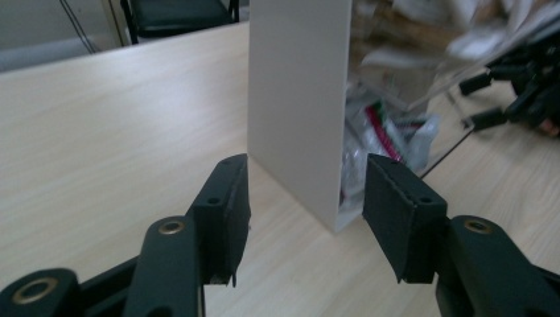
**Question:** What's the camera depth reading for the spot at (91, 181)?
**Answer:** Approx. 25.3 cm.

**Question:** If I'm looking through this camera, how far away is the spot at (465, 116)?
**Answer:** Approx. 38.8 cm.

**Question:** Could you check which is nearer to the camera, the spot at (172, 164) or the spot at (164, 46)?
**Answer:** The spot at (172, 164).

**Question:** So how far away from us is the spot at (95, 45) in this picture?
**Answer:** Approx. 160.6 cm.

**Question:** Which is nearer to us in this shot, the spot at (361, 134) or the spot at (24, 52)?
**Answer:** The spot at (361, 134).

